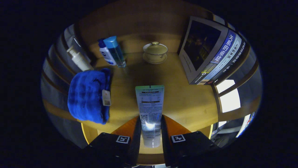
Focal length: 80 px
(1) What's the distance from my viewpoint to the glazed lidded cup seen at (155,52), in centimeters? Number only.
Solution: 24.2
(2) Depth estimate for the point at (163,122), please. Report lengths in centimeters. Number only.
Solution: 11.9
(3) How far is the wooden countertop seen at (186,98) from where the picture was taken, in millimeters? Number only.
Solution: 226
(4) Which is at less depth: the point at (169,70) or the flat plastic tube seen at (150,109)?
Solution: flat plastic tube seen at (150,109)
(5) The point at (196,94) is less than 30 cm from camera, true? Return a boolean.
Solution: true
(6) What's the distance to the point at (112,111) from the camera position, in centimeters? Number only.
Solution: 20.3
